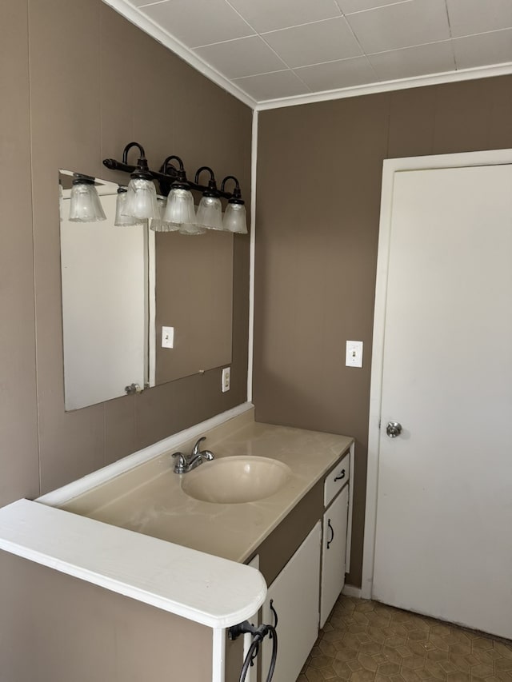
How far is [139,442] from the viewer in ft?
5.98

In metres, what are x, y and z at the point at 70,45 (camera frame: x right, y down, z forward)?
(-0.53, -0.84, 1.44)

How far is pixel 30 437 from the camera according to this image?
1412 millimetres

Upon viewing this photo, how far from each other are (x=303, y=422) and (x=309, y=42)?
1644 mm

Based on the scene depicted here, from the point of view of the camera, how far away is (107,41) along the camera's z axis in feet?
5.15

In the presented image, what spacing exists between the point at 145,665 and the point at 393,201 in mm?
1936

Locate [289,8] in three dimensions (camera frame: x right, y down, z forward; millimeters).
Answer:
(106, -1065, 1618)

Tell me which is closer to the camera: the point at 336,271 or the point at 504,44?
the point at 504,44

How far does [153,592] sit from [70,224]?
103 cm

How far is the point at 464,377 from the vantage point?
216 cm

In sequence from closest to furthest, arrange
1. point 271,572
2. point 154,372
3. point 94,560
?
point 94,560 → point 271,572 → point 154,372

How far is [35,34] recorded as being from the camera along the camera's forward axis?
1.34m

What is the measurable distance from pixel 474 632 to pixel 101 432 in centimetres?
187

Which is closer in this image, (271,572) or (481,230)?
(271,572)

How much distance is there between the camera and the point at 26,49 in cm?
132

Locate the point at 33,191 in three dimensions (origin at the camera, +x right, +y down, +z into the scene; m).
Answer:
(-0.60, -0.40, 1.37)

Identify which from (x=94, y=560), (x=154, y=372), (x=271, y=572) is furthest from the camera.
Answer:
(x=154, y=372)

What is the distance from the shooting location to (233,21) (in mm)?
1701

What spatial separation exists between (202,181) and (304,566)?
5.11 feet

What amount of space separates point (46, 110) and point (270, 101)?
4.34 feet

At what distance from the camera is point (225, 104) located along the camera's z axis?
222 centimetres

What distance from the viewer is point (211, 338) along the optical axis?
227 cm

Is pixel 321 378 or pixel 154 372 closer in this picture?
pixel 154 372
